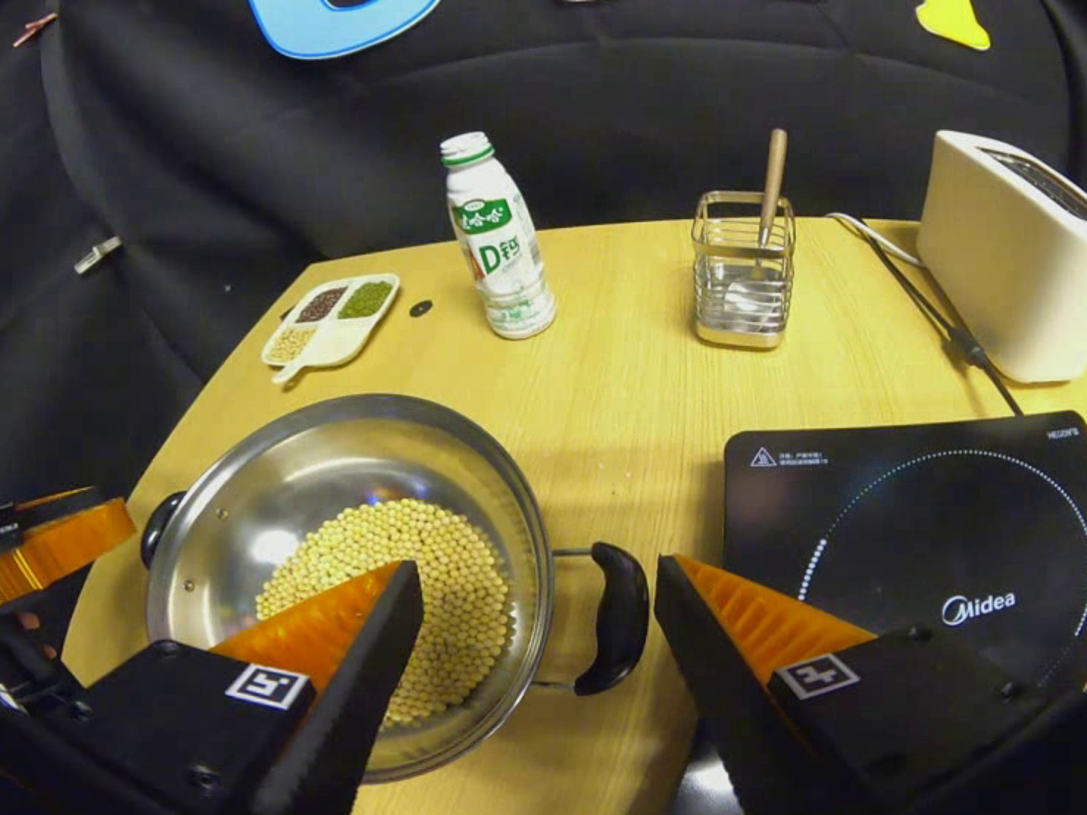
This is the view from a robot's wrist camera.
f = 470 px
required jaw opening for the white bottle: 6.2 cm
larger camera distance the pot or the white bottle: the white bottle
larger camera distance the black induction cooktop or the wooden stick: the wooden stick
